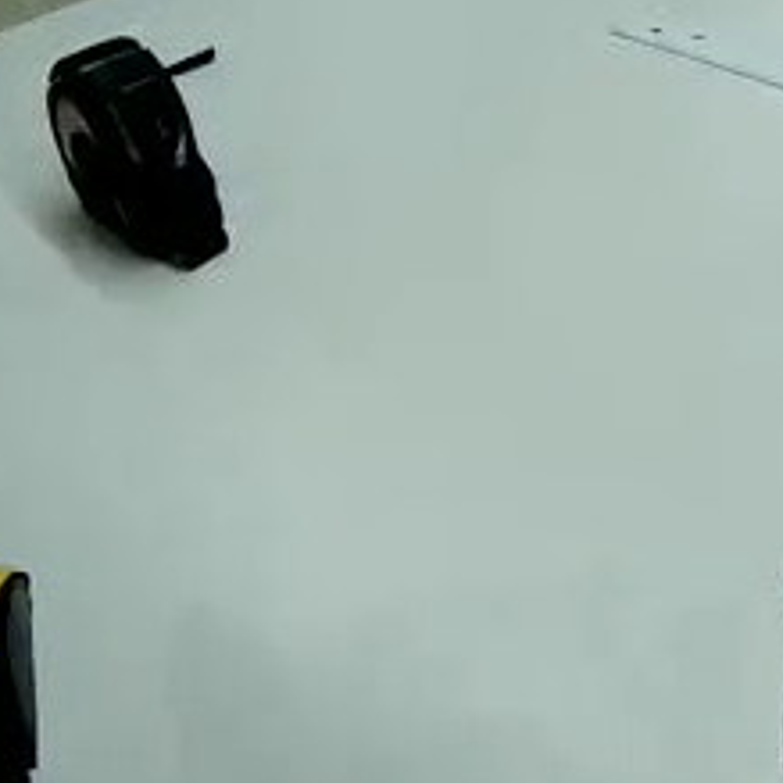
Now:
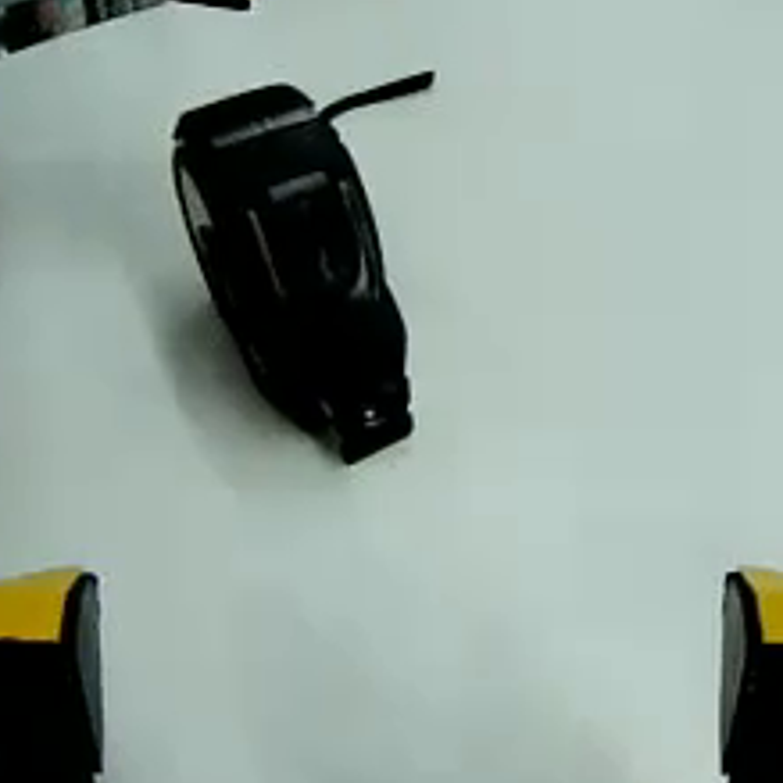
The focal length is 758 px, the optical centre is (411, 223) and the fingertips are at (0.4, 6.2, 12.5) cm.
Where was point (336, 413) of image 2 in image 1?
[179, 232]
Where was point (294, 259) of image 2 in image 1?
[143, 130]
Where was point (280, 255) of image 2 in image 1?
[133, 130]
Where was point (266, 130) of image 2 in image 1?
[118, 57]
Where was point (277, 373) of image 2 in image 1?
[137, 221]
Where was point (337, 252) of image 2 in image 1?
[168, 120]
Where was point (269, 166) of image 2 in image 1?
[121, 76]
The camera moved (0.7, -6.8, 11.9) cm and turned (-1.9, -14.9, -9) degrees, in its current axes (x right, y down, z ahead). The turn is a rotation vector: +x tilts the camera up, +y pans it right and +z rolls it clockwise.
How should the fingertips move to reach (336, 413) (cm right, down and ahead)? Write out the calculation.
Match in image 1: (179, 232)
Lens distortion: small
Corrected for the turn = (179, 232) rotated by (1.9, 14.9, 9) degrees = (385, 187)
Disparity in y = 187 - 413 = -226 px
Pixels from centre = 187 - 223 = -36 px
Depth = (focal length * move down - pixels from centre * move ahead) / disparity = (758 * (-6.8) - (-36) * 11.9) / (-226) = (-5154.4 - (-428.4)) / (-226) = -4726 / (-226) = 20.9 cm
Right of the camera: about -2.1 cm
Down from the camera: about 5.4 cm
Offset = (right, down, depth) - fingertips = (-2.1, 5.4, 20.9) - (0.4, 6.2, 12.5) = (-2.5, -0.8, 8.4) cm
Would the fingertips close on that exact spot? no
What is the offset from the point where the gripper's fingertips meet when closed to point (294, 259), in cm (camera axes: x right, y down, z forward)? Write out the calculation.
Match in image 1: (143, 130)
Lens distortion: small
Corrected for the turn = (143, 130) rotated by (1.9, 14.9, 9) degrees = (367, 86)
Disparity in y = 86 - 259 = -173 px
Pixels from centre = 86 - 223 = -137 px
Depth = (focal length * move down - pixels from centre * move ahead) / disparity = (758 * (-6.8) - (-137) * 11.9) / (-173) = (-5154.4 - (-1630.3)) / (-173) = -3524.1 / (-173) = 20.4 cm
Right of the camera = (x - centre x) * depth / focal length = (294 - 411) * 20.4 / 758 = -3.1 cm
Down from the camera = (y - centre y) * depth / focal length = (259 - 223) * 20.4 / 758 = 1.0 cm
Offset = (right, down, depth) - fingertips = (-3.1, 1.0, 20.4) - (0.4, 6.2, 12.5) = (-3.5, -5.2, 7.9) cm
Would the fingertips close on that exact spot? no
